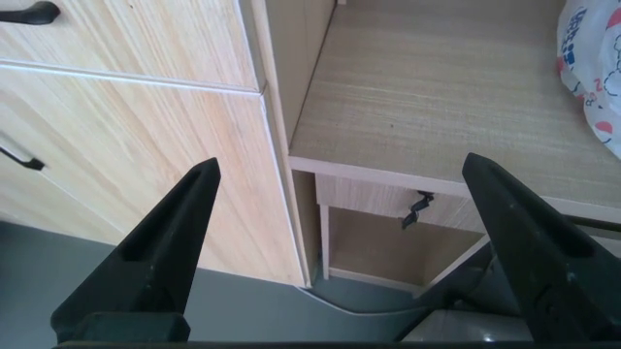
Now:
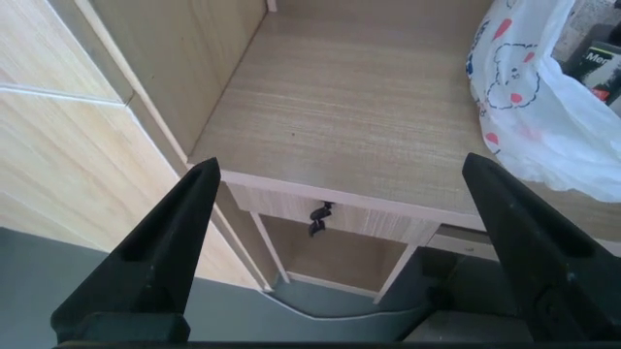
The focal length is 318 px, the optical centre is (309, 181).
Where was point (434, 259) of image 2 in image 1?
hidden
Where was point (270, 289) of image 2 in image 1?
[309, 285]
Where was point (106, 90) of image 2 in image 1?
[246, 79]
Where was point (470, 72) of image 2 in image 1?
[570, 62]
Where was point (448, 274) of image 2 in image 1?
[485, 267]
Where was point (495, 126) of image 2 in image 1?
[612, 115]
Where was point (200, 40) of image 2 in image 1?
[304, 29]
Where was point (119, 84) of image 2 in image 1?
[259, 73]
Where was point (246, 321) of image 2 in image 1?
[287, 318]
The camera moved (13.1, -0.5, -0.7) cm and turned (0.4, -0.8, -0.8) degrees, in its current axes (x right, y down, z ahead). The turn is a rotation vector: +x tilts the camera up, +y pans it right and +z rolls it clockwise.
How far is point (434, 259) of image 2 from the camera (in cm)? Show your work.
Match in image 1: hidden, so can't triangulate
Depth by eye ≈ 102.5 cm
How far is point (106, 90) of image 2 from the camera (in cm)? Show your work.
Match in image 1: (246, 79)
Lens distortion: small
With the camera's turn undone = (246, 79) rotated by (-0.4, 0.8, 0.8) degrees = (252, 81)
Shift in x = 252 - 106 = 146 px
Pixels from centre = 252 - 309 = -57 px
Depth = (focal length · move right - pixels from centre · move ahead) / shift = (318 · 13.1 - (-57) · (-0.7)) / 146 = (4165.8 - 39.9) / 146 = 4125.9 / 146 = 28.3 cm
